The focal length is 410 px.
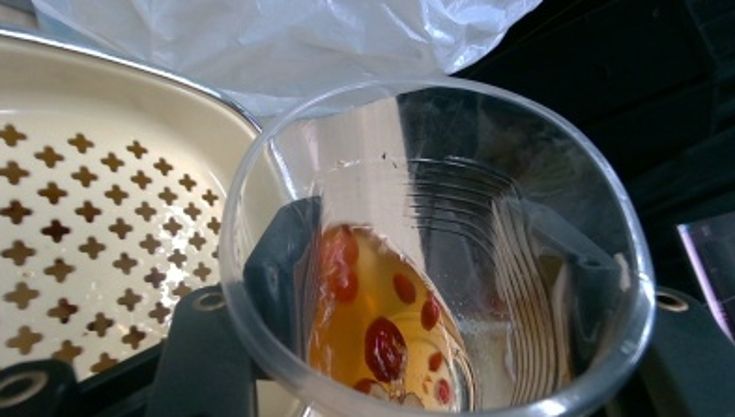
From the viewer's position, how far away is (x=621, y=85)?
134.3 cm

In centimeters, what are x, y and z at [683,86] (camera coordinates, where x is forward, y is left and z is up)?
(126.7, -101.4, 39.0)

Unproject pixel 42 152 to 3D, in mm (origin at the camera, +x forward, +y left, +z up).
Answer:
(132, 105, 18)

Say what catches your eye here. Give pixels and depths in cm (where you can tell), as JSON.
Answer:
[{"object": "tilted glass", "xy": [438, 258]}, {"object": "strainer", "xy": [83, 193], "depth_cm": 13.8}]

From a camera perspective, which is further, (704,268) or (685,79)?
(704,268)

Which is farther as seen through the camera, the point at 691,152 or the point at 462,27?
the point at 691,152

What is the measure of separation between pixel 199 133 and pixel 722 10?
1.975m

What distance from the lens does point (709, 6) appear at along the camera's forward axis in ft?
4.745

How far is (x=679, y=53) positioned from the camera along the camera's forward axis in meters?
1.254

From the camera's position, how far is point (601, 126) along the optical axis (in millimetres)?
1430

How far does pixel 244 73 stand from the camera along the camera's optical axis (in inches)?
8.03

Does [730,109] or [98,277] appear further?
[730,109]

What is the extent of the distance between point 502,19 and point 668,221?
1729 mm

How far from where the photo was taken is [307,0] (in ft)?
0.559

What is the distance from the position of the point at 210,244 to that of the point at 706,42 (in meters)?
1.627

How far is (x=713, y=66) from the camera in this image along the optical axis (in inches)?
48.01

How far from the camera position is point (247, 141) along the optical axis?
0.568ft

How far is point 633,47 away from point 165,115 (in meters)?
1.566
